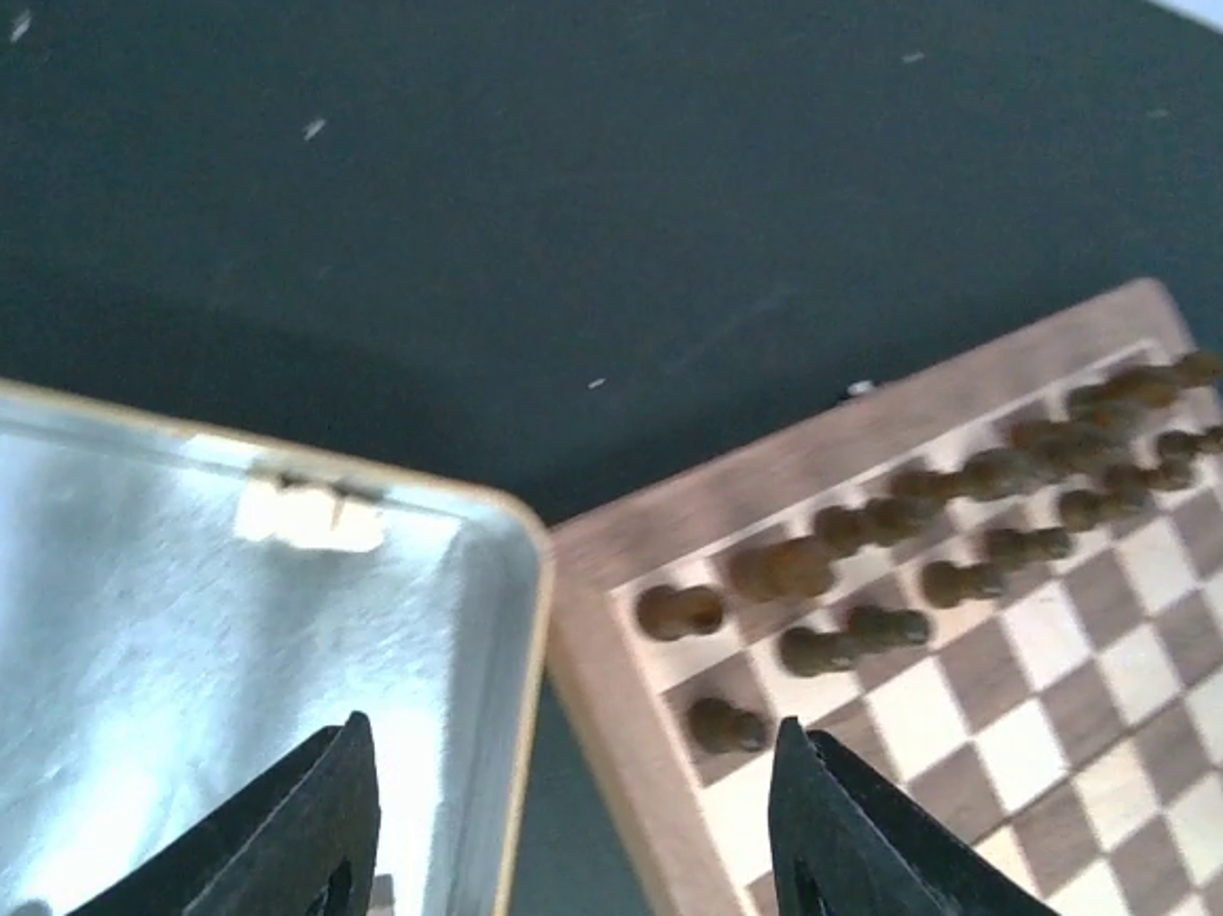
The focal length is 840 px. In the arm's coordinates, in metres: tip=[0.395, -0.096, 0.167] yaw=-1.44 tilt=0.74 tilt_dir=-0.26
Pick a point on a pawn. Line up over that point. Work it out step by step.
Pawn: pixel (669, 612)
Going straight down, the gripper lands at: (403, 712)
Gap right in the picture ≈ 0.064 m
Gap up in the picture ≈ 0.027 m
Picture right, in the arm's axes = (cos(yaw), sin(yaw)) = (cos(-1.44), sin(-1.44)) = (0.130, -0.991)
Picture up, in the arm's axes = (-sin(yaw), cos(yaw)) = (0.991, 0.130)
Move = gap right * picture right + gap up * picture up = 0.064 * (0.130, -0.991) + 0.027 * (0.991, 0.130) = (0.035, -0.060) m
Target = tip + move = (0.395, -0.096) + (0.035, -0.060) = (0.430, -0.156) m
Length of the move = sqrt(0.035^2 + (-0.060)^2) = 0.069 m
Lined up before moving (within 0.02 m)? 0.069 >= 0.02, so no
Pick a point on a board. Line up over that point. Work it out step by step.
Board: pixel (1065, 722)
Going straight down, the gripper lands at: (403, 712)
Gap right in the picture ≈ 0.218 m
Gap up in the picture ≈ -0.005 m
Picture right, in the arm's axes = (cos(yaw), sin(yaw)) = (cos(-1.44), sin(-1.44)) = (0.130, -0.991)
Picture up, in the arm's axes = (-sin(yaw), cos(yaw)) = (0.991, 0.130)
Move = gap right * picture right + gap up * picture up = 0.218 * (0.130, -0.991) + (-0.005) * (0.991, 0.130) = (0.023, -0.217) m
Target = tip + move = (0.395, -0.096) + (0.023, -0.217) = (0.418, -0.313) m
Length of the move = sqrt(0.023^2 + (-0.217)^2) = 0.218 m
Lined up before moving (within 0.02 m)? 0.218 >= 0.02, so no
